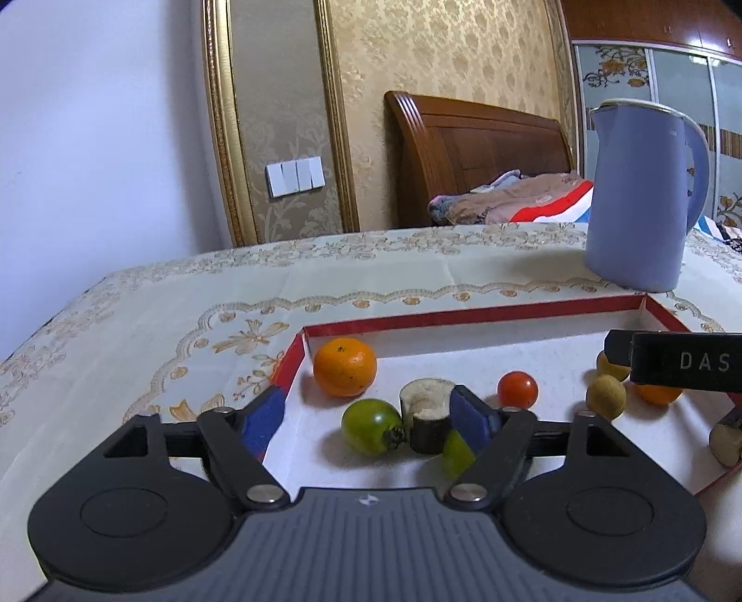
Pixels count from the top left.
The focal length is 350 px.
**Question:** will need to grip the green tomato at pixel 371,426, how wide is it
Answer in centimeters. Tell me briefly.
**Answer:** I'd say 3.3 cm.

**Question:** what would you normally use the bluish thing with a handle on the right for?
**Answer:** it's a jug, normally used for holding and pouring drinks.

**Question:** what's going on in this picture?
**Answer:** a black two-fingered gripper is in front of a shallow red-rimmed white box holding small round fruits or vegetables, on a patterned tablecloth with a bluish jug and a wooden headboard behind.

